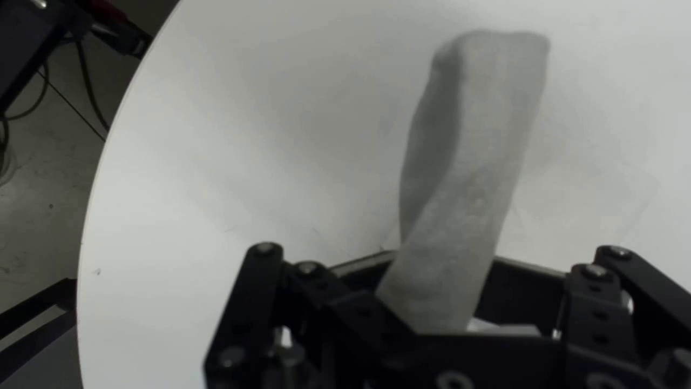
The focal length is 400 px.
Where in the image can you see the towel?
(494, 108)

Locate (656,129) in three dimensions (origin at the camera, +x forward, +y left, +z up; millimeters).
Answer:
(319, -248, 54)

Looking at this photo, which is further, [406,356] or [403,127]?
[403,127]

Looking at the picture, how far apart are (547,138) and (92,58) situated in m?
1.163

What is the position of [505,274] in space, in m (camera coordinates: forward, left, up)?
(0.133, -0.053, -0.026)

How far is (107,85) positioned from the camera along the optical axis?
106.9cm

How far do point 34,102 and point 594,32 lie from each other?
1283 millimetres

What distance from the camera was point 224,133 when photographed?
31.3 centimetres

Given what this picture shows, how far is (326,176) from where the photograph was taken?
1.052 ft

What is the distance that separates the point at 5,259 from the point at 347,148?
128.9cm

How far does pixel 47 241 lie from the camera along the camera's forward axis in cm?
112.9

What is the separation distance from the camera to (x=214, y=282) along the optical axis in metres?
0.334

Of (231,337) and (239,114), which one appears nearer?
(231,337)

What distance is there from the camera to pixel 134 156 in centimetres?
31.4

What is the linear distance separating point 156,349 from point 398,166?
261mm

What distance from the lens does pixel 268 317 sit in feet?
0.323

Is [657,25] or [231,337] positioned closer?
[231,337]

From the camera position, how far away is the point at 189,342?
0.344 m
